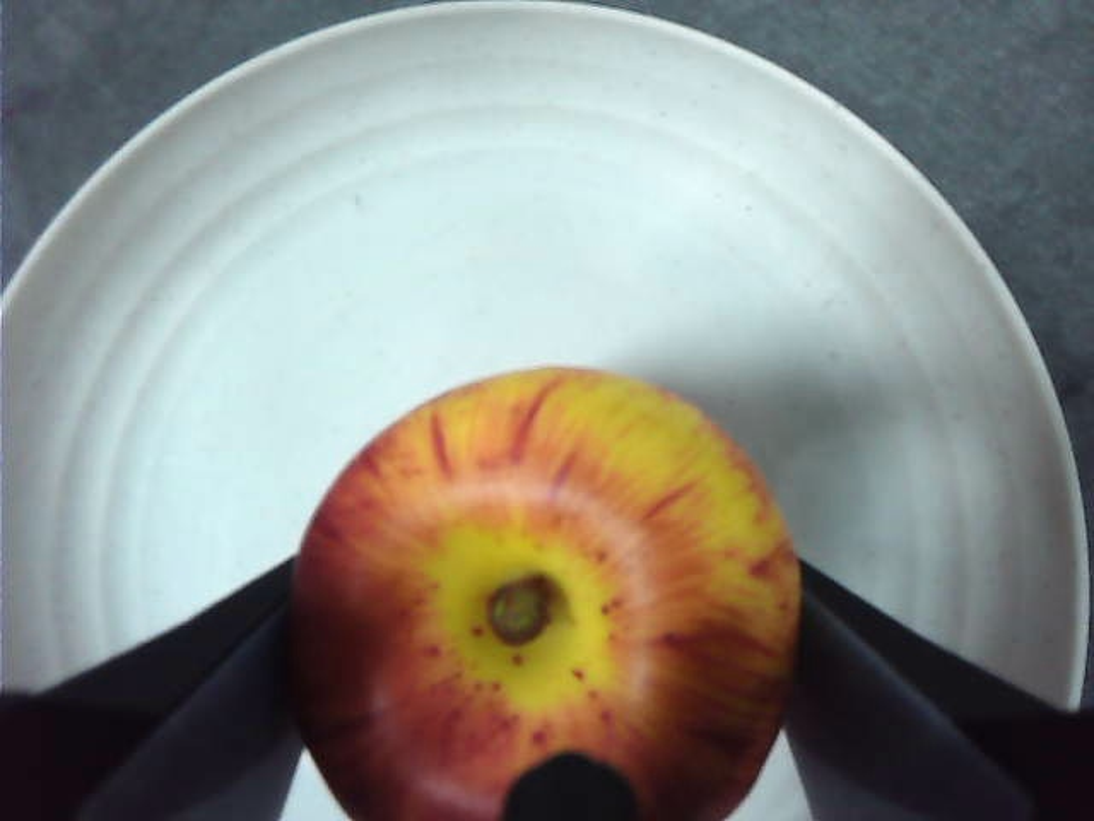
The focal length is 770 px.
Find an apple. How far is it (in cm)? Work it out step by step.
Location: (549, 568)
Edges: (293, 594), (799, 594)
Span in pixels = 799 - 293 = 506 px
Actual span ~ 6.3 cm
Depth = focal length * actual span / span in pixels = 770 * 6.3 / 506 = 9.6 cm
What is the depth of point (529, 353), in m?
0.16
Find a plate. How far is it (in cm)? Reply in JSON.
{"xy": [423, 200], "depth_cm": 16.0}
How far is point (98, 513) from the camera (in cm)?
15.2
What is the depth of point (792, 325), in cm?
15.2
